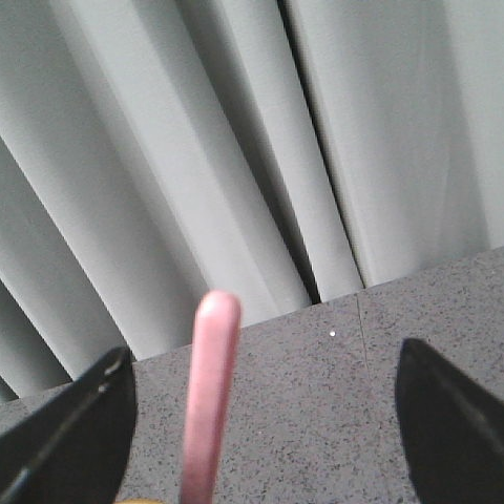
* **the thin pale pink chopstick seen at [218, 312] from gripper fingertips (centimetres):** 4
